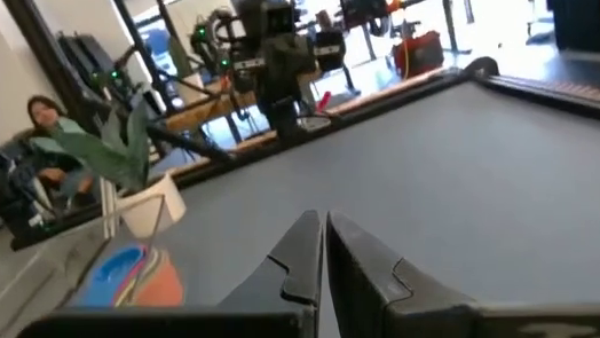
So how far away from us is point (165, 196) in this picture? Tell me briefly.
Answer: Measured from the camera, point (165, 196) is 623 mm away.
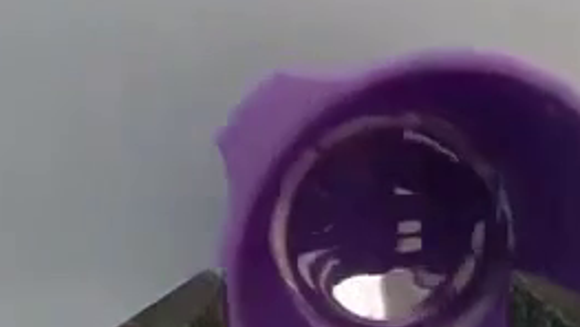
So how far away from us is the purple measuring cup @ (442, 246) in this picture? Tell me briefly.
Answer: Measured from the camera, the purple measuring cup @ (442, 246) is 157 mm away.
